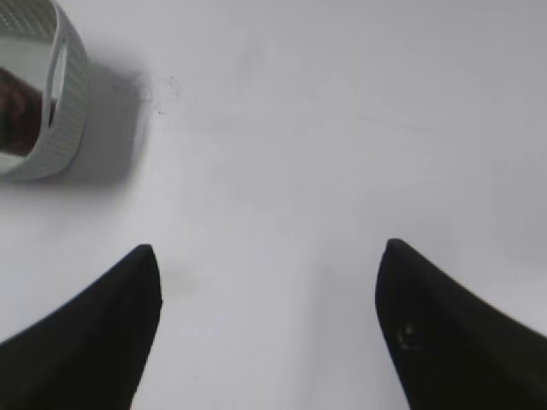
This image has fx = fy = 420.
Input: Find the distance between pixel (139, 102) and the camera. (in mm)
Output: 424 mm.
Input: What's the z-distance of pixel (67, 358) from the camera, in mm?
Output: 68 mm.
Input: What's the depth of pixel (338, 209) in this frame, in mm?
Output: 409 mm.
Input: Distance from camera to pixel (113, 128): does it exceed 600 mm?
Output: Nope.
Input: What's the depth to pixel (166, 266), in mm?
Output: 394 mm.
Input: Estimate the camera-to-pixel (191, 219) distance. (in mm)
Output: 403 mm.
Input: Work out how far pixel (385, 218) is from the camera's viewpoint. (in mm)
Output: 408 mm.
